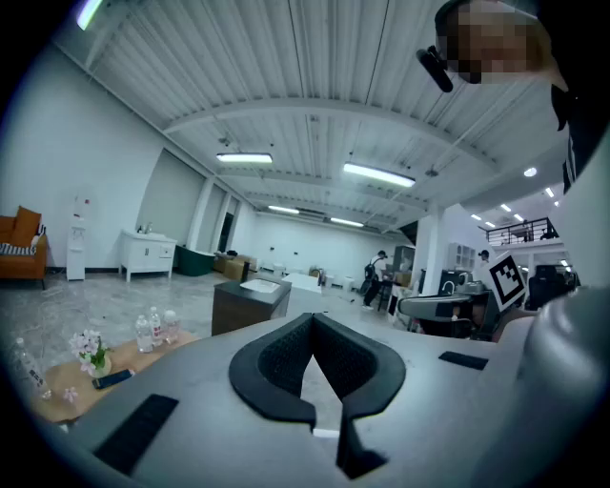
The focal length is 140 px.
(1) Need to know the nearer one: the spot at [371, 254] or the spot at [349, 302].
[1] the spot at [349, 302]
[2] the spot at [371, 254]
Solution: 1
(2) Need to know the nearer one: the spot at [190, 226] or the spot at [385, 244].
[1] the spot at [385, 244]
[2] the spot at [190, 226]
Solution: 2
(3) Need to know the nearer one: the spot at [221, 279] or the spot at [197, 283].
[1] the spot at [221, 279]
[2] the spot at [197, 283]
Solution: 2
(4) Depth of the spot at [211, 196] from the viewer?
[1] 1844 cm
[2] 383 cm
[3] 841 cm
Solution: 2
(5) How far does the spot at [221, 279] sit from the spot at [197, 283]?
[1] 38 cm
[2] 160 cm
[3] 78 cm
[4] 19 cm
Solution: 3
